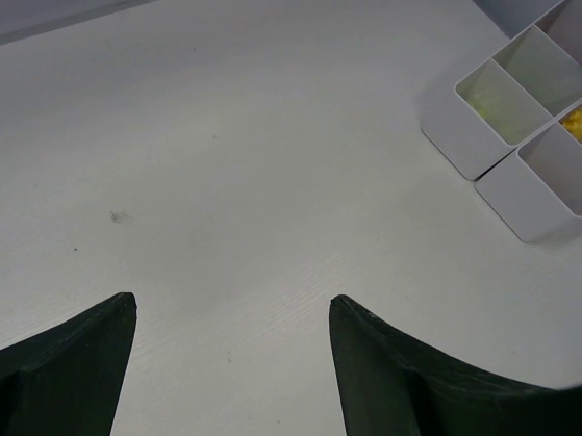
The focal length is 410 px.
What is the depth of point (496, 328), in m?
0.418
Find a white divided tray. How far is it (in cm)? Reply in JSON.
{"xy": [521, 93], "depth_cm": 42.3}
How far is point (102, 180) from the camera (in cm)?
41.4
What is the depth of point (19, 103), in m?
0.433
